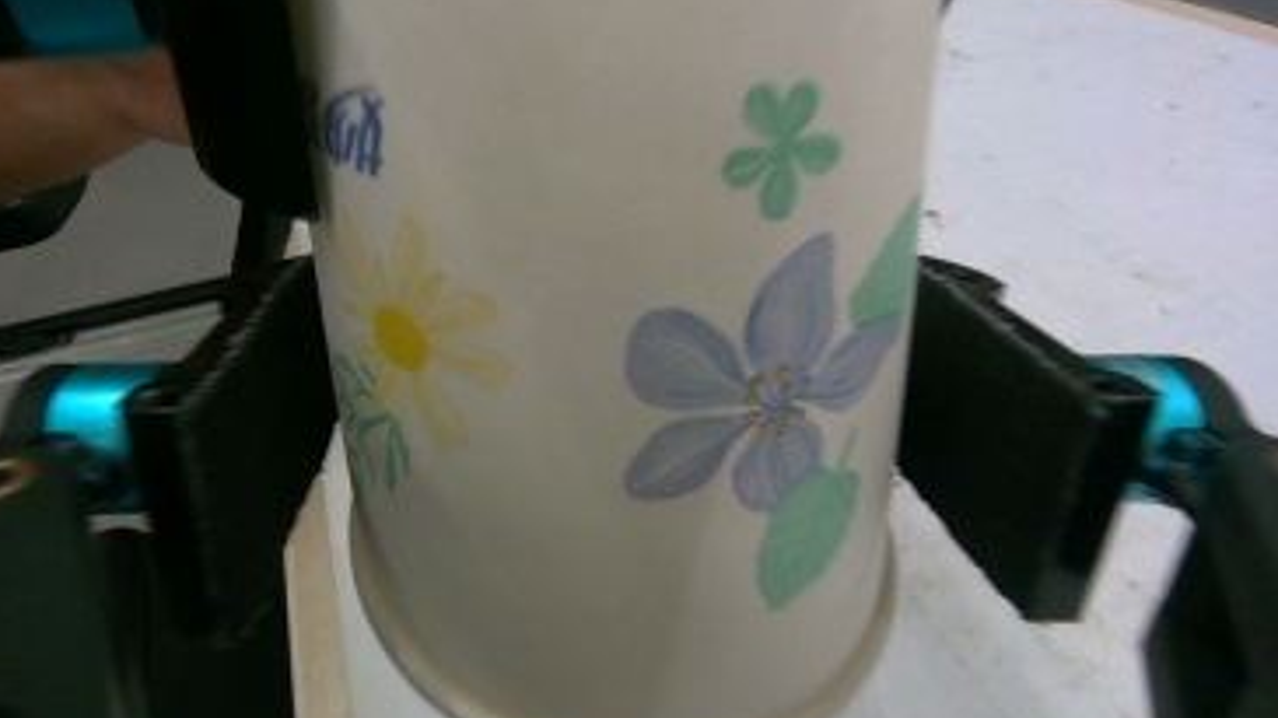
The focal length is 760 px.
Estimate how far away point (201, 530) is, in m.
0.073
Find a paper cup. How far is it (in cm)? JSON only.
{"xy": [617, 103], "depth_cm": 6.0}
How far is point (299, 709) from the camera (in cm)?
18.9
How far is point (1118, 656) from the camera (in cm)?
17.3
